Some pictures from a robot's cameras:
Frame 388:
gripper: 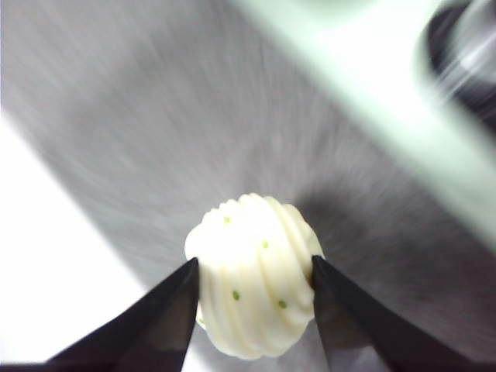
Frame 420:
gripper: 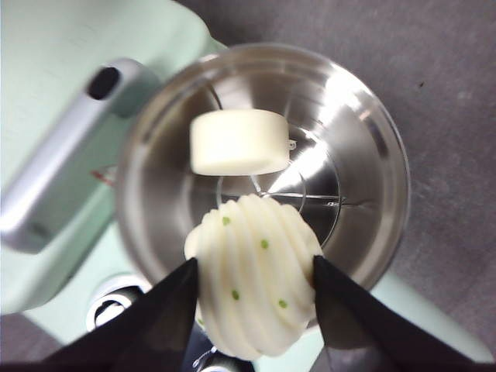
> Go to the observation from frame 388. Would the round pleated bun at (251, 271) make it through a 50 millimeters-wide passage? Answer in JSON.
{"estimate": true}
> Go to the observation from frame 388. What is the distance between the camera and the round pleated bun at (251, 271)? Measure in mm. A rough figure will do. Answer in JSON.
{"estimate_mm": 110}
